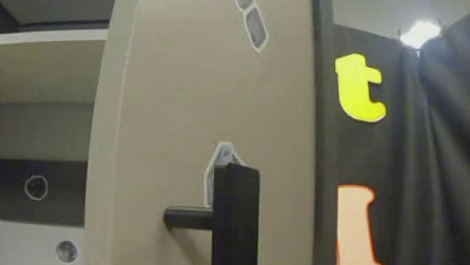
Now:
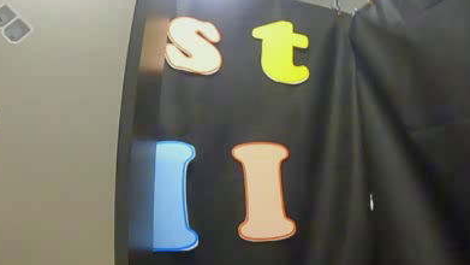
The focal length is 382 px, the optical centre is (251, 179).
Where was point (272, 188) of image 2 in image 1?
[361, 232]
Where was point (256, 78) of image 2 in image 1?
[338, 116]
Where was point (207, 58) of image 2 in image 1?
hidden
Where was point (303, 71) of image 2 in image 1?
[380, 108]
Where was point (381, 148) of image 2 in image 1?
[464, 189]
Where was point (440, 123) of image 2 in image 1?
out of view
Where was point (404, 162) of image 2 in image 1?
out of view
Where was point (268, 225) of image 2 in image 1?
out of view
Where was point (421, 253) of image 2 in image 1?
out of view
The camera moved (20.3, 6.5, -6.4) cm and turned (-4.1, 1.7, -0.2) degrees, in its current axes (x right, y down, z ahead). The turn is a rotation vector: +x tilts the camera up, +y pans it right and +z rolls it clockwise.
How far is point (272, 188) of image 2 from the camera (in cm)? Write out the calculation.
Match in image 1: (361, 232)
Lens distortion: too large to triangulate
Estimated depth: about 105.7 cm
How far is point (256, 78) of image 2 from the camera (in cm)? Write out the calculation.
Match in image 1: (338, 116)
Lens distortion: too large to triangulate
Estimated depth: about 111.9 cm
